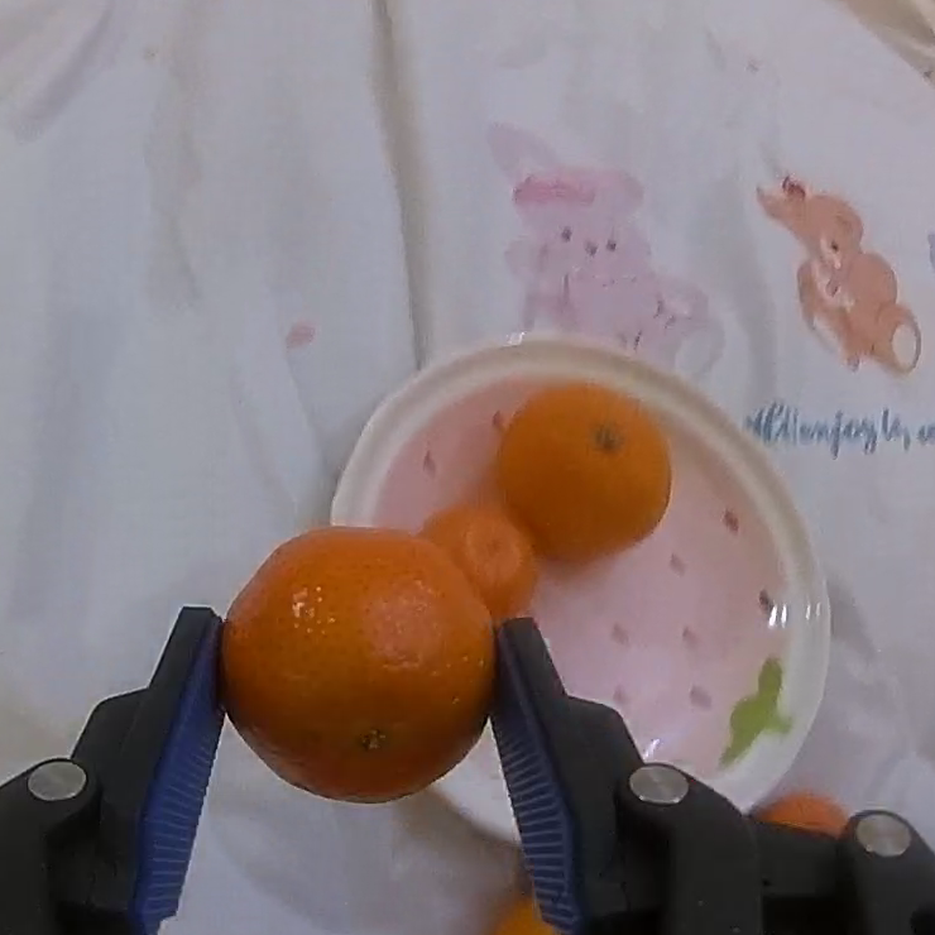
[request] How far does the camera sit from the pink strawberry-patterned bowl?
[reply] ~278 millimetres.
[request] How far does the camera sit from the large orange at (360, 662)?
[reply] ~99 millimetres.
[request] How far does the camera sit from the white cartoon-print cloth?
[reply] ~371 millimetres.
